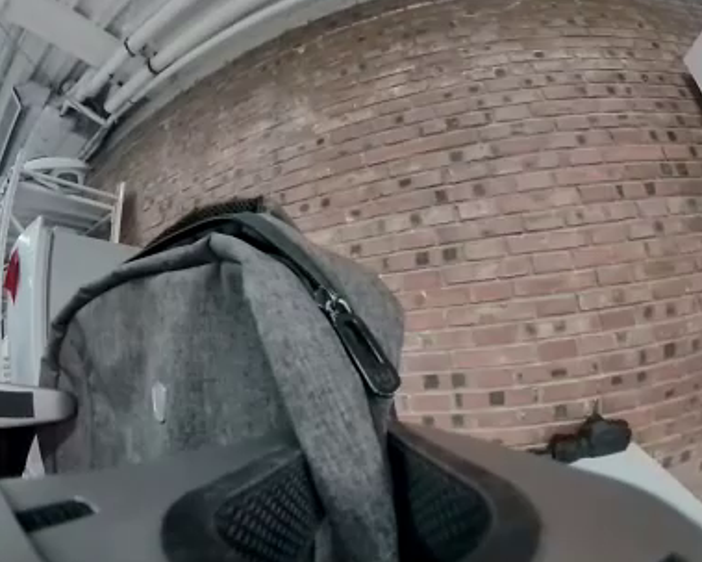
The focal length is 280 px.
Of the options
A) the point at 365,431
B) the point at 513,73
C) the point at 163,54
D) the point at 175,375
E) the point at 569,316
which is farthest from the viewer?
the point at 163,54

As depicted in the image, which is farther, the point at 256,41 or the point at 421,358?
the point at 256,41

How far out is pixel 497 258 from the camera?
72.4cm

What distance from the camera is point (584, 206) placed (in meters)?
0.646

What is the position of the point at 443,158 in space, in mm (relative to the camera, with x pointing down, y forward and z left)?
(-378, 801, -284)

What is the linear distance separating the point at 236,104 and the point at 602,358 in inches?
67.20

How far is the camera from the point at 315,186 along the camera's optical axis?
94.3 cm

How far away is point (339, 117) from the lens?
0.942m

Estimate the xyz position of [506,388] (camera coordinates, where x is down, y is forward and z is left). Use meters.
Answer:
(0.294, 0.679, -0.426)

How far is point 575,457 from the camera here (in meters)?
0.518

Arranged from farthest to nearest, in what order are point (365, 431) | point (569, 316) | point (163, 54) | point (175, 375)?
point (163, 54)
point (569, 316)
point (175, 375)
point (365, 431)

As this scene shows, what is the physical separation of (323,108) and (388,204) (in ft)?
1.616

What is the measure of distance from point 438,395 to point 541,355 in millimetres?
309

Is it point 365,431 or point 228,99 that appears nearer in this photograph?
point 365,431

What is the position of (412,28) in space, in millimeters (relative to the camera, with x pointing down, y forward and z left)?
(-1007, 886, -238)

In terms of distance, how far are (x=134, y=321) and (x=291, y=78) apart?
1276 millimetres

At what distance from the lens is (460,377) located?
726 millimetres

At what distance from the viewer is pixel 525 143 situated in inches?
28.27

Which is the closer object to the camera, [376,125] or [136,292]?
[136,292]

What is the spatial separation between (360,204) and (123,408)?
2.697ft

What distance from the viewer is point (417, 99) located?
84.9 cm

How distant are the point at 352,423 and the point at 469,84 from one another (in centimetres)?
107.4

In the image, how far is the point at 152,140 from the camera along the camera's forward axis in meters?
1.392
